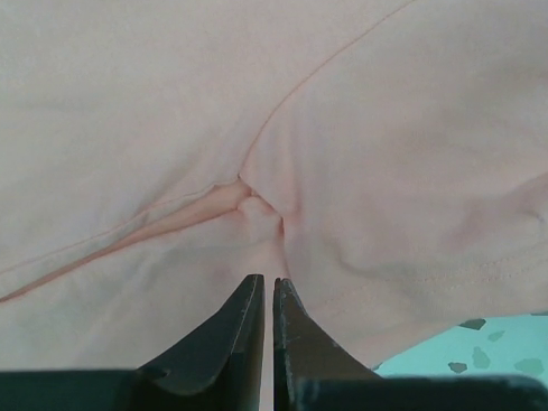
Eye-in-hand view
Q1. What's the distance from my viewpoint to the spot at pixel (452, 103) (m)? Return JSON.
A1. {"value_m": 0.185}

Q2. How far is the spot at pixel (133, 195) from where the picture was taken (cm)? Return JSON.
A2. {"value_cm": 18.0}

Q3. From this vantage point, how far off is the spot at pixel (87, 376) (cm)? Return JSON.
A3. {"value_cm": 3.4}

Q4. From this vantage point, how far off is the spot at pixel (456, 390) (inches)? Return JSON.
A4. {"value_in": 1.3}

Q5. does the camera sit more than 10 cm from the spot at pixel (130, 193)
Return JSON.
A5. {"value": true}

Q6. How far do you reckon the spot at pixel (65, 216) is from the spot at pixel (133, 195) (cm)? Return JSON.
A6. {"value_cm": 2.9}

